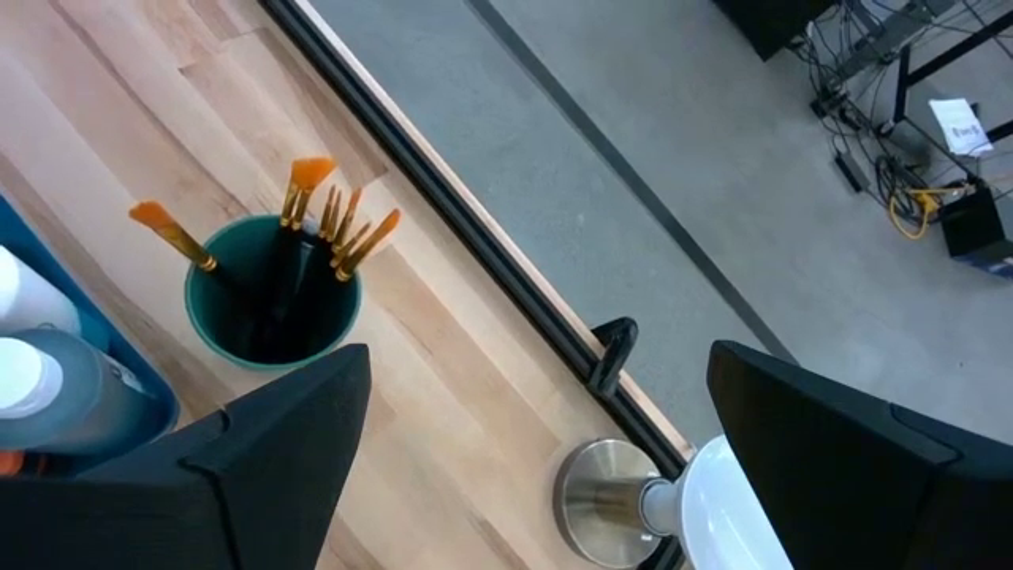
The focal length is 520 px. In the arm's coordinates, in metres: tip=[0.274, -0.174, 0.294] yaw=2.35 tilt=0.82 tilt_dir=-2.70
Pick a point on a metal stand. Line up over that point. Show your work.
Metal stand: at (595, 504)
Going straight down, the gripper lands at: (377, 460)
Offset right in the picture: about 0.174 m
Offset up in the picture: about -0.030 m
Picture right, in the arm's axes = (cos(yaw), sin(yaw)) = (cos(2.35), sin(2.35)) = (-0.703, 0.711)
Picture up, in the arm's axes = (-sin(yaw), cos(yaw)) = (-0.711, -0.703)
Move = offset right * picture right + offset up * picture up = 0.174 * (-0.703, 0.711) + (-0.030) * (-0.711, -0.703) = (-0.101, 0.145) m
New position = tip + move = (0.274, -0.174) + (-0.101, 0.145) = (0.173, -0.029) m
Length of the move = sqrt((-0.101)^2 + 0.145^2) = 0.177 m
Lined up before the move (within 0.02 m)? 0.177 >= 0.02, so no
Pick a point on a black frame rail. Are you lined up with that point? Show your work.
Black frame rail: at (497, 263)
Going straight down, the gripper lands at: (377, 460)
Offset right in the picture: about 0.088 m
Offset up in the picture: about 0.169 m
Picture right, in the arm's axes = (cos(yaw), sin(yaw)) = (cos(2.35), sin(2.35)) = (-0.703, 0.711)
Picture up, in the arm's axes = (-sin(yaw), cos(yaw)) = (-0.711, -0.703)
Move = offset right * picture right + offset up * picture up = 0.088 * (-0.703, 0.711) + 0.169 * (-0.711, -0.703) = (-0.182, -0.056) m
New position = tip + move = (0.274, -0.174) + (-0.182, -0.056) = (0.092, -0.230) m
Length of the move = sqrt((-0.182)^2 + (-0.056)^2) = 0.190 m
Lined up (within 0.02 m)? 0.190 >= 0.02, so no
